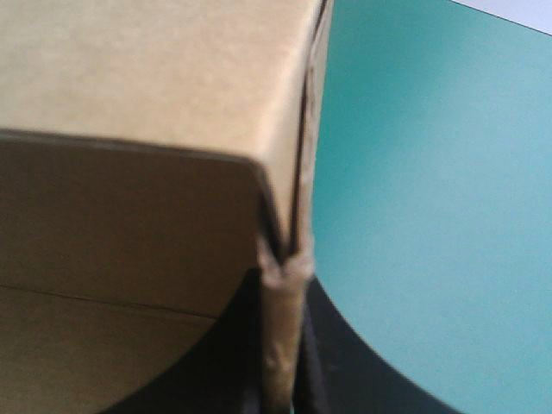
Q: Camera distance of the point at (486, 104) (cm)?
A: The point at (486, 104) sits about 33.3 cm away.
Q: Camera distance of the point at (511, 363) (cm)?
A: The point at (511, 363) sits about 23.7 cm away.
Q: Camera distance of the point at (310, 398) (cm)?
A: The point at (310, 398) sits about 6.8 cm away.
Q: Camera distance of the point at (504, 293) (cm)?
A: The point at (504, 293) sits about 26.0 cm away.
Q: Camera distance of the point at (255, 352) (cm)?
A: The point at (255, 352) sits about 7.8 cm away.
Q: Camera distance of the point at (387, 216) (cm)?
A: The point at (387, 216) sits about 29.0 cm away.
